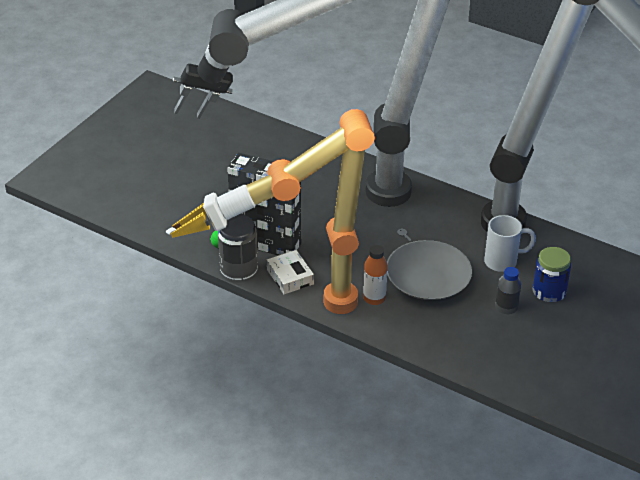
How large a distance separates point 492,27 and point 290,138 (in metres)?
1.897

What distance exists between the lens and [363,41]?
4882 mm

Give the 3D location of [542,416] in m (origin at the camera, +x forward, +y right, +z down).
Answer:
(2.608, 0.435, 0.345)

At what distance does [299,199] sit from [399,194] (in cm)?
28.7

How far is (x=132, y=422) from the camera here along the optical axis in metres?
3.526

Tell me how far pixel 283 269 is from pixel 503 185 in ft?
1.696

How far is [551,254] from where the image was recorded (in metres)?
2.803

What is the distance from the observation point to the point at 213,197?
2594 millimetres

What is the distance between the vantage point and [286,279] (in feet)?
9.340

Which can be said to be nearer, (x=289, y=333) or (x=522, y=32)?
(x=289, y=333)

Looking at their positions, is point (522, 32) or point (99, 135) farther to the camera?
point (522, 32)

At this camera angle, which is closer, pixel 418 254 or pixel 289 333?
pixel 418 254

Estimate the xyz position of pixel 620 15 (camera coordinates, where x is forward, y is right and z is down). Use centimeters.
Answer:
(254.5, 57.3, -42.8)

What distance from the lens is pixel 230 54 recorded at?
106.68 inches

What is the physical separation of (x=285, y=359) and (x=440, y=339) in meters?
1.008

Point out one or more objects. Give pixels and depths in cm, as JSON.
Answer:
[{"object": "bowl", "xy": [429, 269], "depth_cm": 291.3}]

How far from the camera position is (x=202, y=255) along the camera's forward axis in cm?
294.7

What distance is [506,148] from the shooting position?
2864mm
